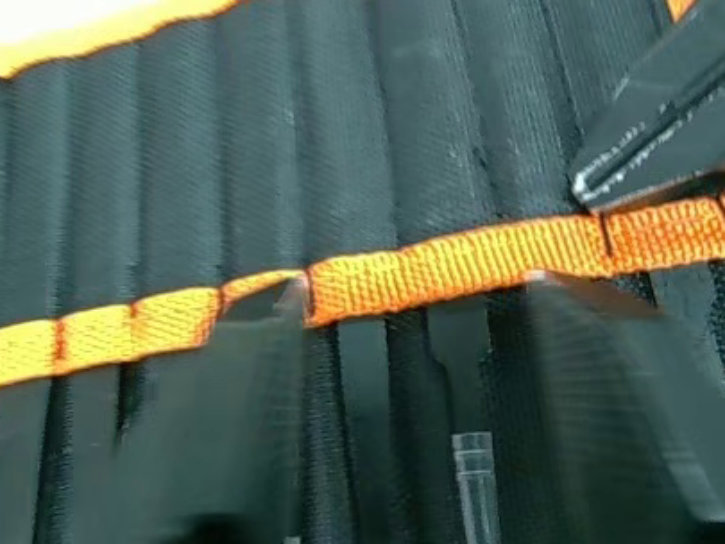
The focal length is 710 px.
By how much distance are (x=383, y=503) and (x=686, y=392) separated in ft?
0.171

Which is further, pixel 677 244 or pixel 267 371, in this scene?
pixel 677 244

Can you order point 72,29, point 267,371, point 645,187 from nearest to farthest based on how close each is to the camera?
point 267,371 → point 645,187 → point 72,29

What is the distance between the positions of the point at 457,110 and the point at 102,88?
6.8 centimetres

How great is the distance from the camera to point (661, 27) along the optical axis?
0.113m

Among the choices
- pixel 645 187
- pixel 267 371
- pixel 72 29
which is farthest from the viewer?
pixel 72 29

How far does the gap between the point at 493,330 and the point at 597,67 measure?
1.89 inches

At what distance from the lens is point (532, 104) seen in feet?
0.374

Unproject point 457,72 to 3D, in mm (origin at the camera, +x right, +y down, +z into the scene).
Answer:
(16, -34, 117)

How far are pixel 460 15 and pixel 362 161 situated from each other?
0.105ft

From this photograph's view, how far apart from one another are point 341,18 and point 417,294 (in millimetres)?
53

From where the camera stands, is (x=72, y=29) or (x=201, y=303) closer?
(x=201, y=303)

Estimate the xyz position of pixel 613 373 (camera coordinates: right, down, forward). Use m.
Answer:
(0.025, 0.010, 0.071)

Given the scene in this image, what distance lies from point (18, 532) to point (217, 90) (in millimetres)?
80

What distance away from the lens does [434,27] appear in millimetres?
120

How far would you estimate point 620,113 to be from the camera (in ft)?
0.344

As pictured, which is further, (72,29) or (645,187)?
(72,29)

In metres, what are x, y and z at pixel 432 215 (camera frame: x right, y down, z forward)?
(0.011, -0.009, 0.109)

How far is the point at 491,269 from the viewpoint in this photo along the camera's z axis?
0.344 feet

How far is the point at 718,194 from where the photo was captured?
102 mm

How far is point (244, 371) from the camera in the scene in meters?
0.071

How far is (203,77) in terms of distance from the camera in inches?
5.05

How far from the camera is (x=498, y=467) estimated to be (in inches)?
3.99
